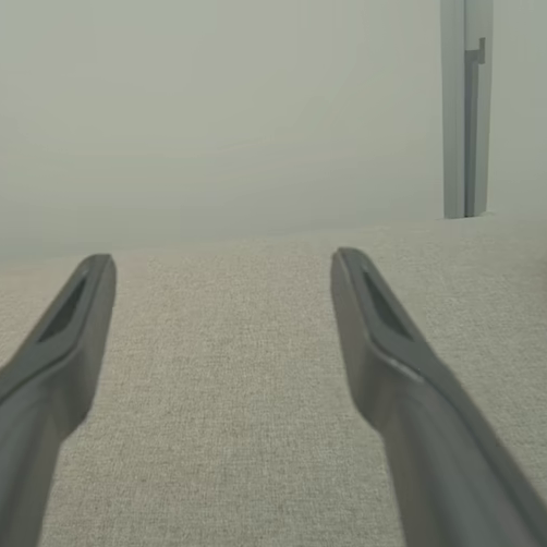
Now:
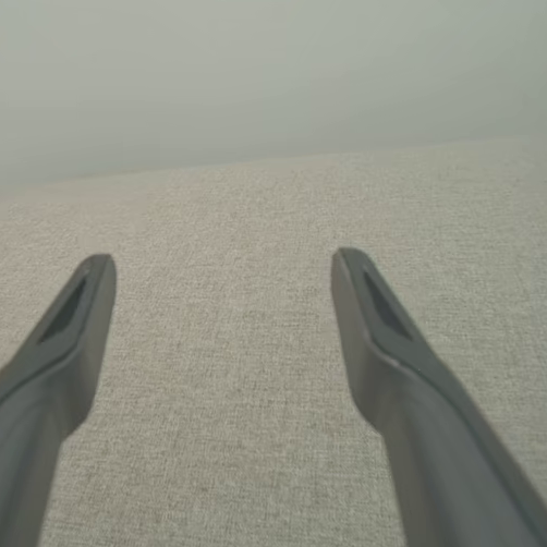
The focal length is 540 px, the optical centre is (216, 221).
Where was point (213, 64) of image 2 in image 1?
[146, 162]
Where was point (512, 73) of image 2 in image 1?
[393, 174]
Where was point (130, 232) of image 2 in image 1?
hidden
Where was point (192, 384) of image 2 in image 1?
[133, 411]
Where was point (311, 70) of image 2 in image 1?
[230, 168]
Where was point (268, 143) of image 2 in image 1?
[195, 230]
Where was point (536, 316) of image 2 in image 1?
hidden
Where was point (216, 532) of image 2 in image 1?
[153, 507]
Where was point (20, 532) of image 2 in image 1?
on the gripper
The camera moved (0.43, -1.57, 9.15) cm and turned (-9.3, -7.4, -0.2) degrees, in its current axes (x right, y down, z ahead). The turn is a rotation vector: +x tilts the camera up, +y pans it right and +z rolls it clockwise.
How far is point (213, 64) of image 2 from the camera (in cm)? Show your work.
Match in image 1: (146, 162)
Lens distortion: small
Without the rotation = (146, 162) rotated by (9.3, 7.4, 0.2) degrees = (216, 72)
Disparity in y = 72 - 64 = 8 px, too small to triangulate
Depth ≈ 74.4 cm
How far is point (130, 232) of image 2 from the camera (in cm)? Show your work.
Match in image 1: hidden, so can't triangulate
Depth ≈ 38.8 cm
